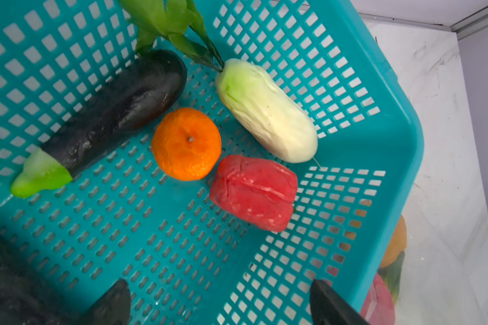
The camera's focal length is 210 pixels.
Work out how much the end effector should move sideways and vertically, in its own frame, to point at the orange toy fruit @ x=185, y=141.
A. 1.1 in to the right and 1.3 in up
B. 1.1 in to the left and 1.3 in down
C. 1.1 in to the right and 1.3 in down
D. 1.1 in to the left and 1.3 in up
D

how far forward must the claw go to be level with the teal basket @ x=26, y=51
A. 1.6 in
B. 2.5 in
B

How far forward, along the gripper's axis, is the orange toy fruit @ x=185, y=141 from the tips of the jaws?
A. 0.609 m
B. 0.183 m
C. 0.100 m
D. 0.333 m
C

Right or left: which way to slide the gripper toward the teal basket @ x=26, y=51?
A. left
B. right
A

